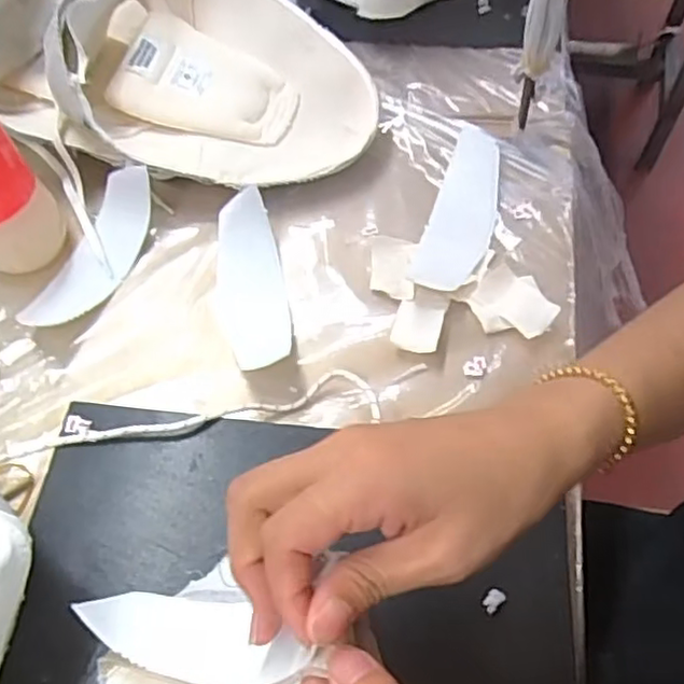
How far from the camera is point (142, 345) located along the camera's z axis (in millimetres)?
480

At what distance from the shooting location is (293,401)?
0.45 metres

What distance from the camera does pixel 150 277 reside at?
51.4 cm

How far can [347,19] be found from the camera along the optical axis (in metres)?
0.62

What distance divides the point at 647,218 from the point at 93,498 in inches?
62.49

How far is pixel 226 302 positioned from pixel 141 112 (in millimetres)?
173

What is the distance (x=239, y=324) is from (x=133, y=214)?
0.12 m

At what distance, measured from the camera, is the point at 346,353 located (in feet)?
1.55

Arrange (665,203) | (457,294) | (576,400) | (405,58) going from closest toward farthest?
(576,400) < (457,294) < (405,58) < (665,203)

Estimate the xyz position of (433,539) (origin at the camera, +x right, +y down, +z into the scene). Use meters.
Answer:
(0.032, 0.069, 0.242)

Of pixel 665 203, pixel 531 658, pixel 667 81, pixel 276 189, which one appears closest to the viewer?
pixel 531 658

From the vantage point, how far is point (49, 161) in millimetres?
572

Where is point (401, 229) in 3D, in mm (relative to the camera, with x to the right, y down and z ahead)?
(42, -79, 527)

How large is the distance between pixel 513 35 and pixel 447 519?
497 millimetres

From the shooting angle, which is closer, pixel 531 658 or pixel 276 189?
pixel 531 658

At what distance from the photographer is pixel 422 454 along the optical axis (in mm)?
243

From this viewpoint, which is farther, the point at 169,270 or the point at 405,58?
the point at 405,58

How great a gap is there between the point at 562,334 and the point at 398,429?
267 millimetres

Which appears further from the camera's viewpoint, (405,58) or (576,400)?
(405,58)

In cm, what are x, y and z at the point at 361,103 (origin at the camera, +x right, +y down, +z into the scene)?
(1.4, -18.0, 57.1)

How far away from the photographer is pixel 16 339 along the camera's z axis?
0.49 meters

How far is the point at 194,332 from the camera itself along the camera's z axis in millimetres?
484

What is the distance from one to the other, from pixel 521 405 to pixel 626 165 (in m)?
1.54
